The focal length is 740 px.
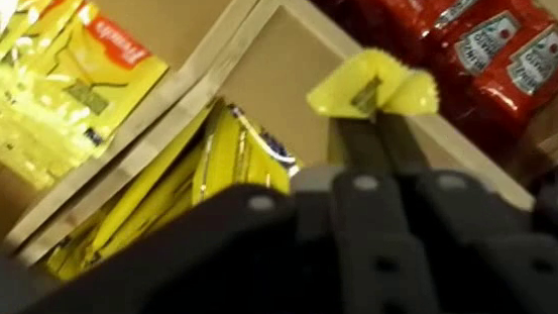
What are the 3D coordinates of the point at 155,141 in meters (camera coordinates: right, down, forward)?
(-0.045, -0.006, 0.267)

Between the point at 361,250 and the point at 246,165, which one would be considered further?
the point at 246,165

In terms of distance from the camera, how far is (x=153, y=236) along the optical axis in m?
0.112

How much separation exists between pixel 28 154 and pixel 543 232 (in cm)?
24.4

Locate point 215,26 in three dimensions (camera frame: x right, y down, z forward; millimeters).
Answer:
(-22, -46, 255)

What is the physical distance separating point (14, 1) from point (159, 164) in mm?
86

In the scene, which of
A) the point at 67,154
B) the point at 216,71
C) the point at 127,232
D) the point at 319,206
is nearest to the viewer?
the point at 319,206

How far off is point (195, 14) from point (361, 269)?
174mm

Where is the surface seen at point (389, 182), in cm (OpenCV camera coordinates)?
(1.9, 0.4, 13.2)

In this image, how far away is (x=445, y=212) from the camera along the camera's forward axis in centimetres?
12.2

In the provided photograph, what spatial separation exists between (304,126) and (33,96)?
98 millimetres

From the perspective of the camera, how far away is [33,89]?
0.857 ft

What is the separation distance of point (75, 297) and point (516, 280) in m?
0.057

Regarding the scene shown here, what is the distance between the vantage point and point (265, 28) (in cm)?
25.7

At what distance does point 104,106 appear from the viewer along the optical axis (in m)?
0.261

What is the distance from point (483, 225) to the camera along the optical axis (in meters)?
0.117

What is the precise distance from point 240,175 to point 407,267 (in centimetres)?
20.9

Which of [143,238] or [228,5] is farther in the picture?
[228,5]

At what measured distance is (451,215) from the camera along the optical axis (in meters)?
0.121

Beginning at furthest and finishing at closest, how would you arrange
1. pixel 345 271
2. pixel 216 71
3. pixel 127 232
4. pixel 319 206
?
pixel 127 232, pixel 216 71, pixel 319 206, pixel 345 271

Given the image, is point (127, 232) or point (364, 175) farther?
point (127, 232)

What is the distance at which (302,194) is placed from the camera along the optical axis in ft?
0.444

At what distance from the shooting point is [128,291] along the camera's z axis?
0.099 meters
